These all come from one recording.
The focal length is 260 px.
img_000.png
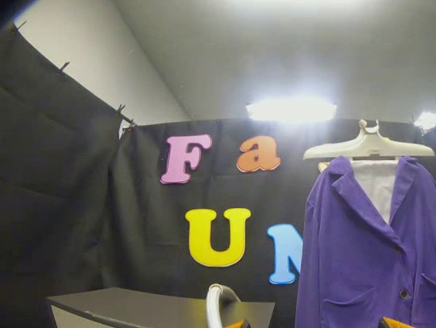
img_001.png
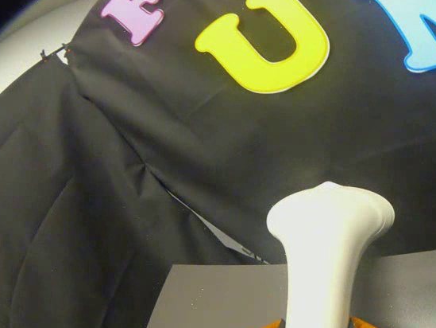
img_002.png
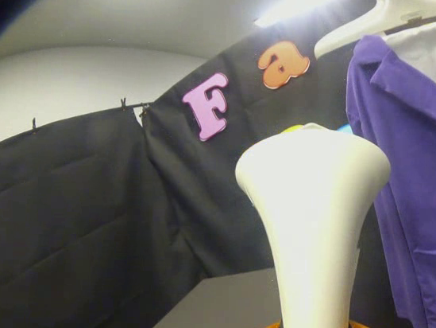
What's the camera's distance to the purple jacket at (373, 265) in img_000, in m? 0.430
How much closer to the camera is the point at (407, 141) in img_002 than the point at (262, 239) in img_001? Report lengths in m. 0.531
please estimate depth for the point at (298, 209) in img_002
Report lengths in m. 0.119
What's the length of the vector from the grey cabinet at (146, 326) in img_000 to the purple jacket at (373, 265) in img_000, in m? 0.477
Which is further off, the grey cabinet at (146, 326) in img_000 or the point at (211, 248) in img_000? point at (211, 248) in img_000
